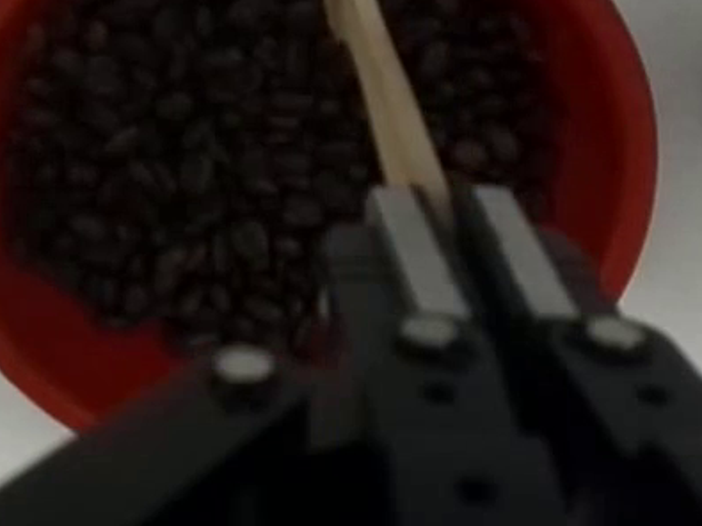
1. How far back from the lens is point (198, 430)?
Roughly 11.1 centimeters
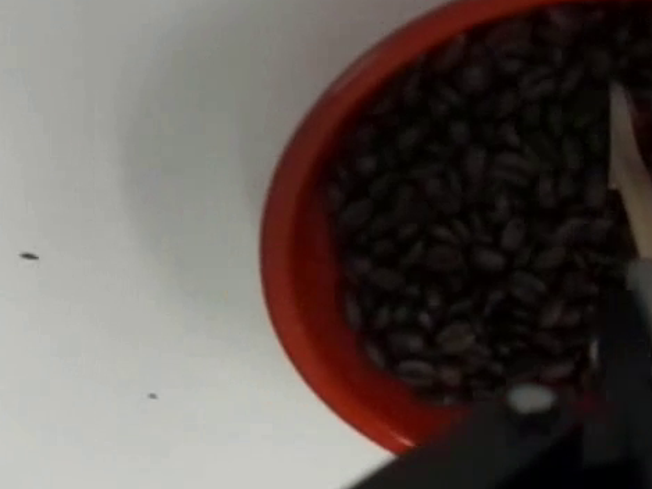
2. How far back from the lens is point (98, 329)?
Roughly 35.0 centimeters
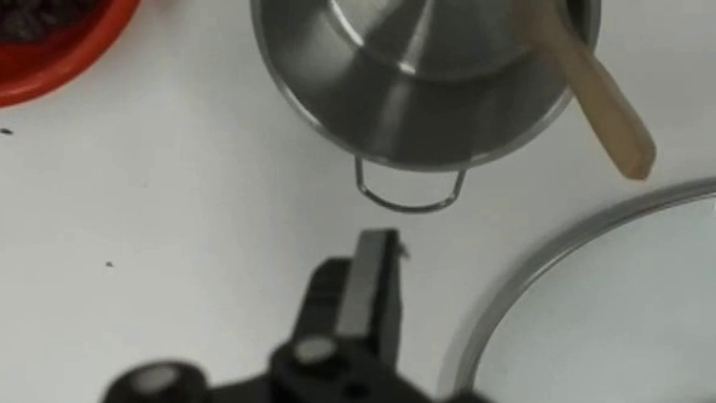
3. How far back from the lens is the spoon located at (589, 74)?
Roughly 20.8 centimeters
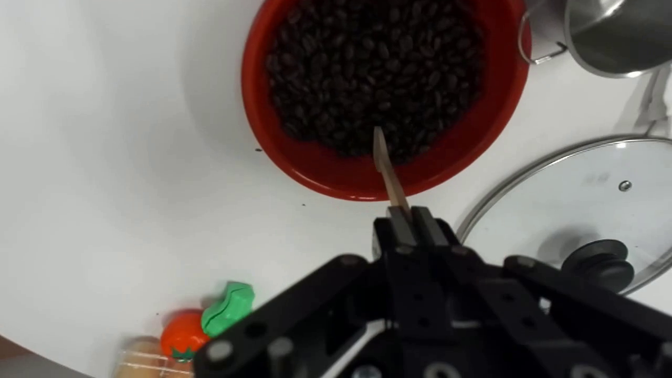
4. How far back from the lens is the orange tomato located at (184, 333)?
Roughly 39.9 centimeters
